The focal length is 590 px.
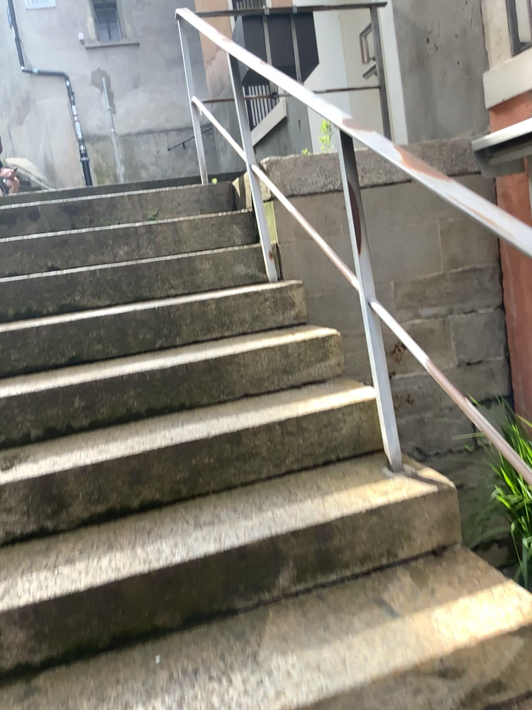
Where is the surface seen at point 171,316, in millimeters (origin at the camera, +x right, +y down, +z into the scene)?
(-347, -116, 2199)

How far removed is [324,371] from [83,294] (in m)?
1.01

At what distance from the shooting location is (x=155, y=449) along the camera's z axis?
5.21 ft

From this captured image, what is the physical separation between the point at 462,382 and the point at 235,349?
1.44 m

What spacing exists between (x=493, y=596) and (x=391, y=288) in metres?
1.66

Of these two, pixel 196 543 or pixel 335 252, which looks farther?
pixel 335 252

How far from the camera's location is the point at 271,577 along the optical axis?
4.52ft

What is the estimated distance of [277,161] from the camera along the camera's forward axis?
2555 millimetres

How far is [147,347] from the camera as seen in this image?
2.12 metres

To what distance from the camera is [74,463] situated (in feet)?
5.10

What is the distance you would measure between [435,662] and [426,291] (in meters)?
1.90

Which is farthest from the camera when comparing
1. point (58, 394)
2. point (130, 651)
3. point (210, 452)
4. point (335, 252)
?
point (335, 252)

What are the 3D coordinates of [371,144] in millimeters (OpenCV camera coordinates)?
(231, -440, 1278)

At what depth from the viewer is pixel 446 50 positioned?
2906 millimetres

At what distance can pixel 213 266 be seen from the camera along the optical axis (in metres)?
2.57

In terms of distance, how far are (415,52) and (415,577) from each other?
2.81 metres

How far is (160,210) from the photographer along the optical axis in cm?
306

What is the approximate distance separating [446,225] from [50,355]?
1.84m

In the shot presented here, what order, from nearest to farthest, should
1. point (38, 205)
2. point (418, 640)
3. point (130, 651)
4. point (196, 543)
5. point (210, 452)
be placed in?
point (418, 640), point (130, 651), point (196, 543), point (210, 452), point (38, 205)

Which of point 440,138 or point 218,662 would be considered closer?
point 218,662

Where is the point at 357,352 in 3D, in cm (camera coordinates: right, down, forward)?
(41, 2, 262)

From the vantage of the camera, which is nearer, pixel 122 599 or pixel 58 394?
pixel 122 599

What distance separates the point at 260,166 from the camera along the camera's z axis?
255cm
